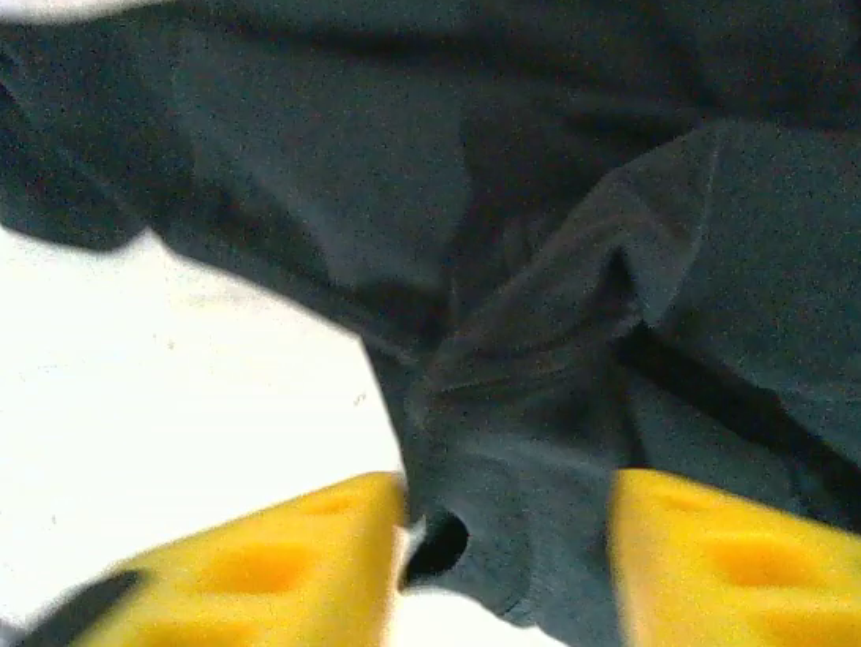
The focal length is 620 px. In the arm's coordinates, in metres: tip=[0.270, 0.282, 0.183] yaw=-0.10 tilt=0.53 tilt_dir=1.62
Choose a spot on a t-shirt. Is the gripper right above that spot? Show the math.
T-shirt: at (759, 251)
Spot straight below the gripper: (540, 382)
Error right in the image ≈ 0.070 m
Error up in the image ≈ 0.047 m
Image right, in the arm's axes = (cos(yaw), sin(yaw)) = (cos(-0.10), sin(-0.10)) = (0.995, -0.100)
Image up, in the arm's axes = (-sin(yaw), cos(yaw)) = (0.100, 0.995)
Move = error right · image right + error up · image up = 0.070 · (0.995, -0.100) + 0.047 · (0.100, 0.995) = (0.074, 0.040) m
New position = tip + move = (0.270, 0.282) + (0.074, 0.040) = (0.344, 0.322) m
Length of the move = √(0.074² + 0.040²) = 0.084 m
Lined up (within 0.02 m)? 0.084 ≥ 0.02, so no
